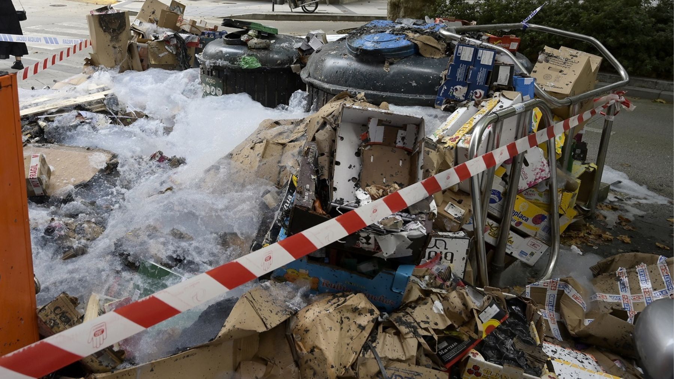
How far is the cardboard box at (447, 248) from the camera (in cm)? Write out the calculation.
Endpoints: (426, 246), (467, 260)
Physical size ≈ 23.3 cm
Apparent size = sqrt((467 - 426)^2 + (260 - 246)^2) = 43 px
Focal length ≈ 470 px
Distance from the camera = focal length * physical size / apparent size = 470 * 23.3 / 43 = 254.7 cm
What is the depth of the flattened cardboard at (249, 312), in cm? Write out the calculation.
Endpoints: (214, 341), (276, 299)
Physical size ≈ 31.0 cm
Apparent size = sqrt((276 - 214)^2 + (341 - 299)^2) = 75 px
Distance from the camera = focal length * physical size / apparent size = 470 * 31.0 / 75 = 194.3 cm
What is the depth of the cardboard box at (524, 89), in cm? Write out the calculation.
Endpoints: (524, 77), (524, 100)
Physical size ≈ 16.5 cm
Apparent size = 100 - 77 = 23 px
Distance from the camera = focal length * physical size / apparent size = 470 * 16.5 / 23 = 337.2 cm
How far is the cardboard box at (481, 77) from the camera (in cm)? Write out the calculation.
Endpoints: (485, 48), (474, 100)
Physical size ≈ 37.3 cm
Apparent size = sqrt((485 - 474)^2 + (100 - 48)^2) = 53 px
Distance from the camera = focal length * physical size / apparent size = 470 * 37.3 / 53 = 330.8 cm
